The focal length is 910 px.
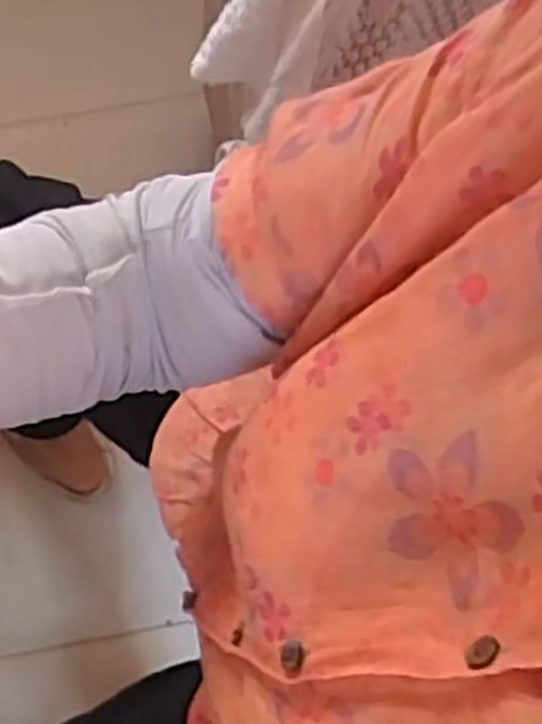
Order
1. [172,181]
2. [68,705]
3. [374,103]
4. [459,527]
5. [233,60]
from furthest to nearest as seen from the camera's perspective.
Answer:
[68,705], [233,60], [172,181], [374,103], [459,527]

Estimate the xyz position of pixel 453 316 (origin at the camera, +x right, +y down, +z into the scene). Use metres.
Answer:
(0.049, -0.012, 0.258)

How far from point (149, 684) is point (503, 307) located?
0.434 metres

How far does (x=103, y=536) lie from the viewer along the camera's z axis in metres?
0.965

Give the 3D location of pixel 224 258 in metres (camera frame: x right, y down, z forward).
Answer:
(-0.018, -0.037, 0.326)

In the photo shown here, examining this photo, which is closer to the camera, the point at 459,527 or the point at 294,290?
the point at 459,527

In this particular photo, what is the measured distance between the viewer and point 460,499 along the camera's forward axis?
256mm

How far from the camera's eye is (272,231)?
0.314 metres

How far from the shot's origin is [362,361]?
27.9 cm

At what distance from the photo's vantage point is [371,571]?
278 mm

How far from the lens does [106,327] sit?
0.349 meters

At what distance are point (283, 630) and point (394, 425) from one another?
79mm

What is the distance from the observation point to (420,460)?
0.263m

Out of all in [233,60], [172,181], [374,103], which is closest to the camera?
[374,103]

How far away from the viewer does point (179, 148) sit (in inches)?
43.40

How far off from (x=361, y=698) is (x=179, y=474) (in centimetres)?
22.8

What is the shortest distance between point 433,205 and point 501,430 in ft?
0.220

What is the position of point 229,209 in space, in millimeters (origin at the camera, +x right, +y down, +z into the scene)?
(-16, -55, 327)

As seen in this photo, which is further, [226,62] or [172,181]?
[226,62]

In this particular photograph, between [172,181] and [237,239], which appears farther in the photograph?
[172,181]

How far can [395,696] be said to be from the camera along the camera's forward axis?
25.7 cm

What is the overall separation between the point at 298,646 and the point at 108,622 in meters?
0.694

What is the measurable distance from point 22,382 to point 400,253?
0.151 meters
